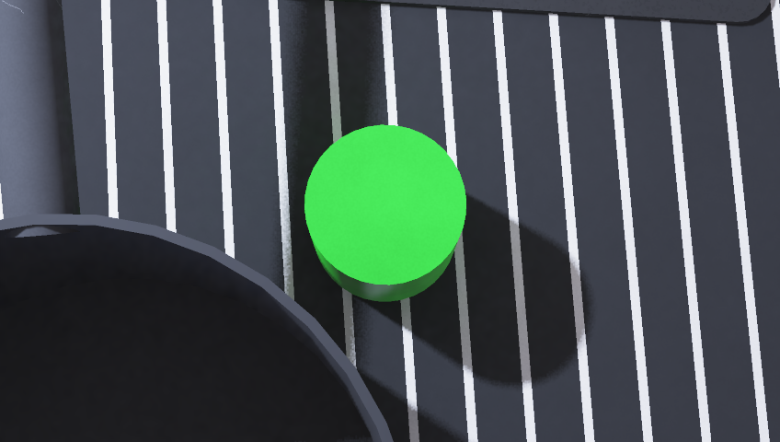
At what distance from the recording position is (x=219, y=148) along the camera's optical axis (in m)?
0.521

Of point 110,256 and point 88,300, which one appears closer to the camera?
point 110,256

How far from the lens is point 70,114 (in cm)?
41.0

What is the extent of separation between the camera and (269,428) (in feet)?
1.646

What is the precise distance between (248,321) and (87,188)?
77 millimetres

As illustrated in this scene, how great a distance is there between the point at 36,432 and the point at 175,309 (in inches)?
2.53

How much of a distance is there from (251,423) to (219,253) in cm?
12.0

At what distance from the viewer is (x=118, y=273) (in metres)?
0.496

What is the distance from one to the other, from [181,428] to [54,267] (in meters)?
0.076

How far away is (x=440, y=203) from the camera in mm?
460

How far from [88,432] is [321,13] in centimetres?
17.3

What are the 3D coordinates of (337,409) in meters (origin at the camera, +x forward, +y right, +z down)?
(0.503, -0.019, 0.066)

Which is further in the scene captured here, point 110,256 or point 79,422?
point 79,422

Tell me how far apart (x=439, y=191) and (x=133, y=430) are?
0.140 metres

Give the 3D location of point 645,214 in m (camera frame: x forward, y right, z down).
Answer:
(0.518, 0.093, -0.002)

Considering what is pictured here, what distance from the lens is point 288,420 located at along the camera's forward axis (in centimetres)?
50.2

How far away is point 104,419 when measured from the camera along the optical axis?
1.646ft

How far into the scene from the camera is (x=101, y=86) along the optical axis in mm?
524

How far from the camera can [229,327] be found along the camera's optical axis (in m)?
0.507

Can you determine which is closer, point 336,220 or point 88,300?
point 336,220

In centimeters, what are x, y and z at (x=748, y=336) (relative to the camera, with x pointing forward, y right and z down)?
(51.1, 12.8, 4.1)
